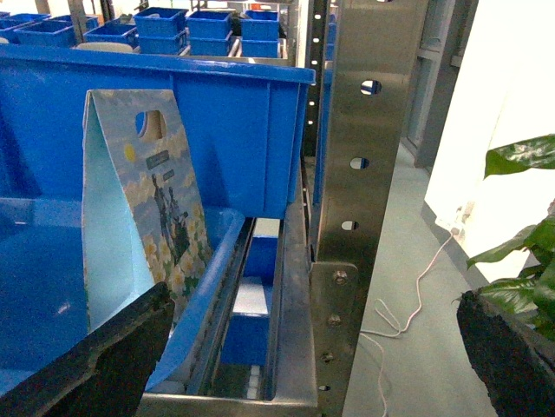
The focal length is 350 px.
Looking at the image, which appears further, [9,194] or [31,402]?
[9,194]

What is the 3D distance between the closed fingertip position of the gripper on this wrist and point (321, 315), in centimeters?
22.3

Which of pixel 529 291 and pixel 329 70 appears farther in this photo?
pixel 529 291

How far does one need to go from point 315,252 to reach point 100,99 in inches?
7.35

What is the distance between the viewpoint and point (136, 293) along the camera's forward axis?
244mm

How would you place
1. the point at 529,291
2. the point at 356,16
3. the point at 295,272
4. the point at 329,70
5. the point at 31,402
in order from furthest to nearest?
the point at 529,291
the point at 295,272
the point at 329,70
the point at 356,16
the point at 31,402

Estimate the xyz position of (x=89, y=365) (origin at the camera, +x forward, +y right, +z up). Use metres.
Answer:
(0.068, -0.038, -0.029)

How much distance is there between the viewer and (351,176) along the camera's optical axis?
25.0 centimetres

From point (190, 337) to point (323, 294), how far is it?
0.13 m

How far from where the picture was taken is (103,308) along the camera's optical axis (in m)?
0.22

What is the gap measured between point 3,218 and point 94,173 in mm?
308

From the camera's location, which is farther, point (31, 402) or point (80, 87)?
point (80, 87)

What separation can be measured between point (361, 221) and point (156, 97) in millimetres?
178

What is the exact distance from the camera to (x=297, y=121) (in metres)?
0.39

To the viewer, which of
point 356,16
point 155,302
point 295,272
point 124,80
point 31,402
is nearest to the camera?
point 31,402

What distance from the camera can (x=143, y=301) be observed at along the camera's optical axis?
0.287 ft

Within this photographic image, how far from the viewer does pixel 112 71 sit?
354 millimetres

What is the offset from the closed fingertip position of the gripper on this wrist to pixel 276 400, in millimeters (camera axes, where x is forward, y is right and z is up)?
(87, -13, -77)

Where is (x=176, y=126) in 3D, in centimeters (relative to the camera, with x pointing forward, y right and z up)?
(28.4, -8.8, 7.3)

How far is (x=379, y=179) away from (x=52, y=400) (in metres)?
0.23

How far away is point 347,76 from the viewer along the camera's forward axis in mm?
217

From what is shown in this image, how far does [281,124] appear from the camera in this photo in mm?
381

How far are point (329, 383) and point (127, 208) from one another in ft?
0.86

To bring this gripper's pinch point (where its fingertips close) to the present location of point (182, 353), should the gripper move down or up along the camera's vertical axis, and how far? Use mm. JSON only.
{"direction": "down", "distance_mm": 56}

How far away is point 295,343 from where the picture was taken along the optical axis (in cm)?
22.5

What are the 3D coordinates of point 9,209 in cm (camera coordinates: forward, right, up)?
(40.4, -32.1, 0.7)

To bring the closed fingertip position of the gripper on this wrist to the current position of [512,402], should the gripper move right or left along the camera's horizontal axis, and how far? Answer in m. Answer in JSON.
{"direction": "right", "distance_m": 0.043}
